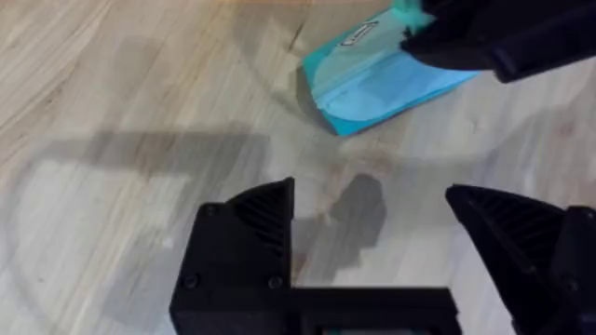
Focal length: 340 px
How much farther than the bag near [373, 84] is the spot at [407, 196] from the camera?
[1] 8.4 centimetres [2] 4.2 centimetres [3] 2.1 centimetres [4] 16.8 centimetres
[1]

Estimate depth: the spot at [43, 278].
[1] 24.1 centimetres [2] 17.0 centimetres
[1]

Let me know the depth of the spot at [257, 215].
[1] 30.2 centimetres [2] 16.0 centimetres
[2]

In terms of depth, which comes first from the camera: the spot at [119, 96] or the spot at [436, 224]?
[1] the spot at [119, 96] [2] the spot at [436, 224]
[1]

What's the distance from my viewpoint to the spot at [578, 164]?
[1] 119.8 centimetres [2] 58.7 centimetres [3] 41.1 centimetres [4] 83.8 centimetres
[3]

